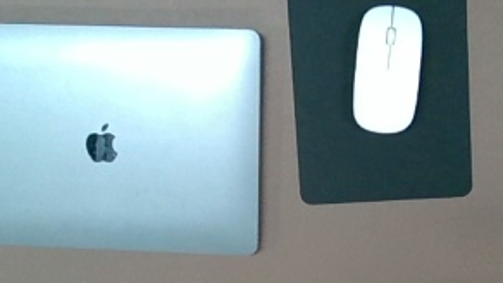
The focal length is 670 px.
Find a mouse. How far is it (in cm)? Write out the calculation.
Location: (391, 31)
Edge pixels: (381, 133), (393, 6)
Size in pixels = √((393 − 381)² + (133 − 6)²) = 128 px
True size ≈ 11.4 cm
Depth = focal length × true size ÷ size in pixels = 670 × 11.4 ÷ 128 = 59.7 cm
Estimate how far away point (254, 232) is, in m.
0.646
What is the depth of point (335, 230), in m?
0.649
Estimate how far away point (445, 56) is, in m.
0.619
